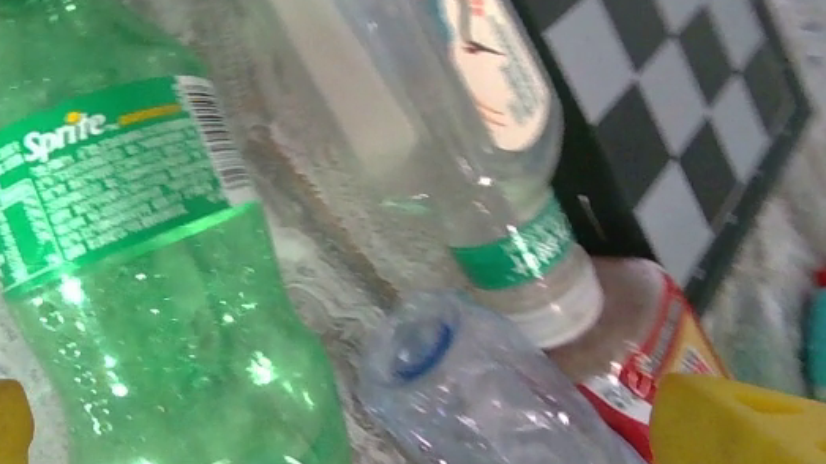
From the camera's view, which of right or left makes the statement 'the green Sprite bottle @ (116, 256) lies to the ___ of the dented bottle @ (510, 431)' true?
Left

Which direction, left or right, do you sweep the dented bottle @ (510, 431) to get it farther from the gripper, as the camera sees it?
Right

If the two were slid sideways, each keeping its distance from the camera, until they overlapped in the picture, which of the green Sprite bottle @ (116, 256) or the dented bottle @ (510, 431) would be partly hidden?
The dented bottle

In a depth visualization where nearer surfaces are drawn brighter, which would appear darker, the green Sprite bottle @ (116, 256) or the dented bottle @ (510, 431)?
The dented bottle

